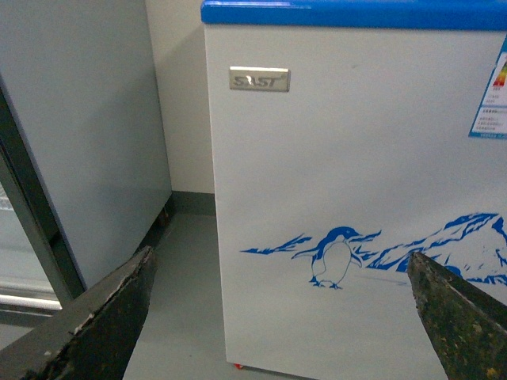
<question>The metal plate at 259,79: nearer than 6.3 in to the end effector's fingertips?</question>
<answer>No.</answer>
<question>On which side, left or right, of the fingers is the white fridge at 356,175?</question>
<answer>right</answer>
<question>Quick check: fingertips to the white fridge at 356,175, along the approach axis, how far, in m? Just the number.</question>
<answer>0.287</answer>
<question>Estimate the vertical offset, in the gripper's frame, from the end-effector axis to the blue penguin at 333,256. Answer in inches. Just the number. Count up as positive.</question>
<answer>-10.0</answer>
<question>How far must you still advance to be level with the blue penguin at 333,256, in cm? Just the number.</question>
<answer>29.4</answer>
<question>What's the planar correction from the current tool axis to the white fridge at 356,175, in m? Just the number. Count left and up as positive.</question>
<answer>[-0.125, -0.112]</answer>
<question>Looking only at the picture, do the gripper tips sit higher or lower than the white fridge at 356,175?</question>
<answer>Lower.</answer>
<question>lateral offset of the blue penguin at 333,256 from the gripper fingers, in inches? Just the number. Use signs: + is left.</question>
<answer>-4.5</answer>
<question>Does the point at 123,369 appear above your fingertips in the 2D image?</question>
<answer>No.</answer>
